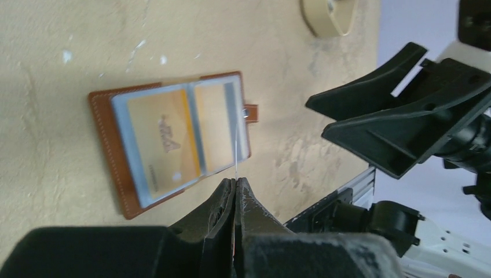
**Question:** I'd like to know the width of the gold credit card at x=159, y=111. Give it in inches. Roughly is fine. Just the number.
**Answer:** 2

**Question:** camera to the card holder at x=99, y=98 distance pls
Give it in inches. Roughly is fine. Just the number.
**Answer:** 7

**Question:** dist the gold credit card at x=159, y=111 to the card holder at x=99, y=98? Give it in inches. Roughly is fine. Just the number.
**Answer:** 2

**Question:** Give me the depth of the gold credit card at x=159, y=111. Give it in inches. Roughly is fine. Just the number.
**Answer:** 8

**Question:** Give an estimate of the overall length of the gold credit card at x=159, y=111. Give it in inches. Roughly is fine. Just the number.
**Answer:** 3

